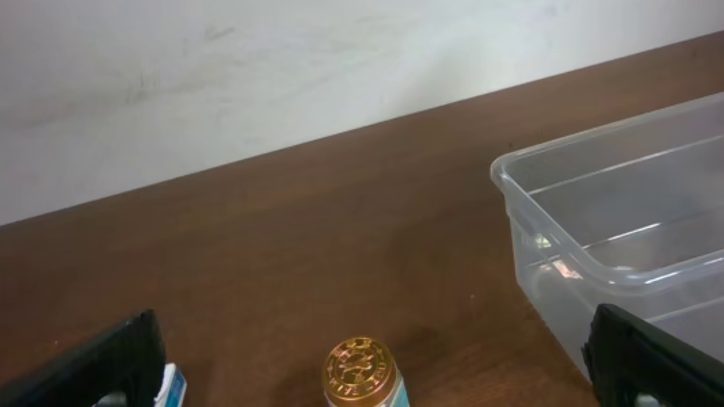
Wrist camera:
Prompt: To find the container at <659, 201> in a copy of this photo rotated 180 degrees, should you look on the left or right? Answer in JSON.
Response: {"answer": "left"}

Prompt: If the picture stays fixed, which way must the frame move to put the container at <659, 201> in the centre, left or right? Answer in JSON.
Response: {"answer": "right"}

